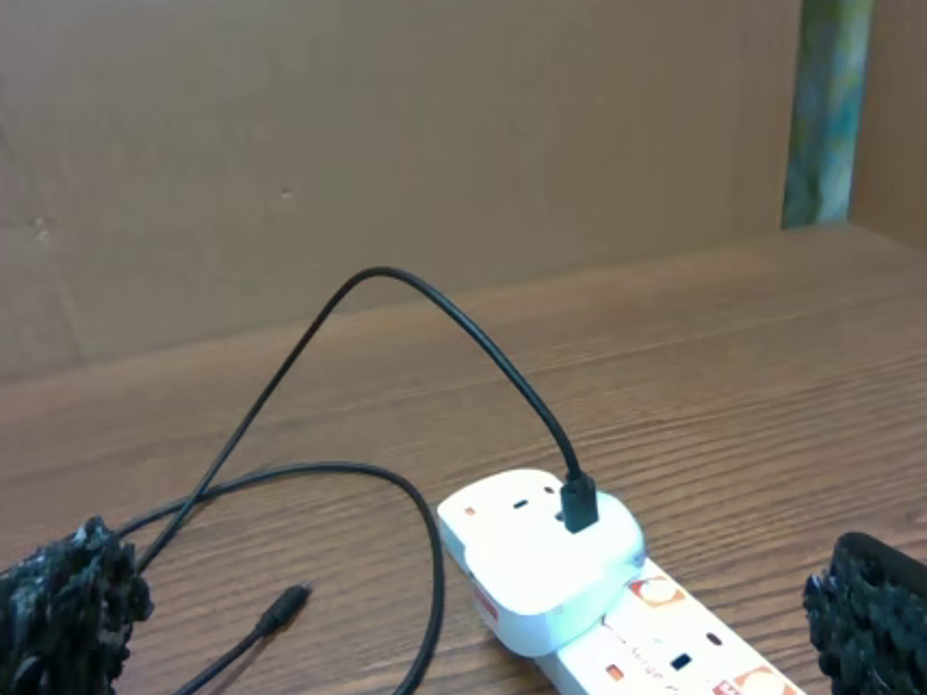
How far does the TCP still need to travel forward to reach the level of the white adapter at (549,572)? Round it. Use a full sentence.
The gripper's remaining advance to be level with the white adapter at (549,572) is 13 centimeters.
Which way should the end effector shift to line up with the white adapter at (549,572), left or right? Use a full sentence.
With the gripper as reference, the white adapter at (549,572) sits to the right.
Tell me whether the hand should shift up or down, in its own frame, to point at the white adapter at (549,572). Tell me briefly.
You'd move down.
